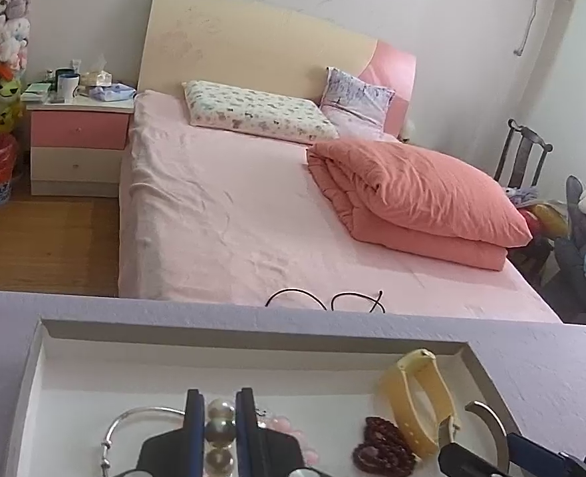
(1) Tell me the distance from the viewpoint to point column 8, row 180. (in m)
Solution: 1.447 m
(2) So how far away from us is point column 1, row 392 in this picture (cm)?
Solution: 17.7 cm
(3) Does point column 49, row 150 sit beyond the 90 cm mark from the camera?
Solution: Yep
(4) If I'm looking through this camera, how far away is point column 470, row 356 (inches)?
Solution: 12.3 in
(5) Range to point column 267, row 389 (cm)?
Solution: 24.8 cm
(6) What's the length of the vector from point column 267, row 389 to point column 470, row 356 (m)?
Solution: 0.180 m
